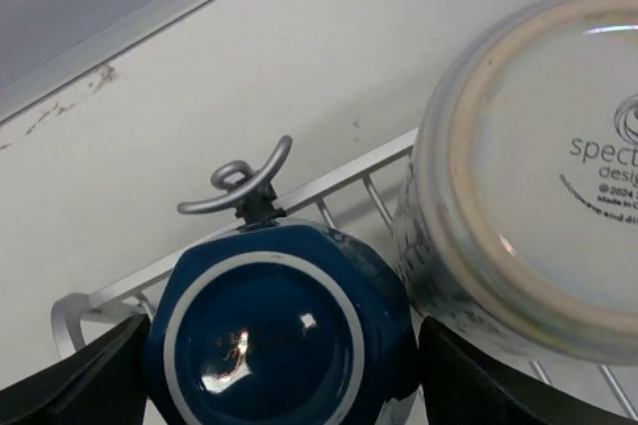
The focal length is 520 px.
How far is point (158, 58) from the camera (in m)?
0.314
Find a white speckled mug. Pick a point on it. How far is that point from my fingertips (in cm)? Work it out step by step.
Where the fingertips would meet: pixel (284, 324), depth ≈ 14.9 cm
White speckled mug: pixel (546, 224), depth ≈ 10.8 cm
Forward = object depth - fingertip depth = 10.8 - 14.9 = -4.1 cm
Right of the fingertips ≈ 5.5 cm
Down from the fingertips ≈ -2.6 cm
Total distance = √(forward² + right² + down²) = √((-4.1)² + 5.5² + (-2.6)²) = 7.3 cm
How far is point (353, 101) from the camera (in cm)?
29.1
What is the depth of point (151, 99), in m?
0.309
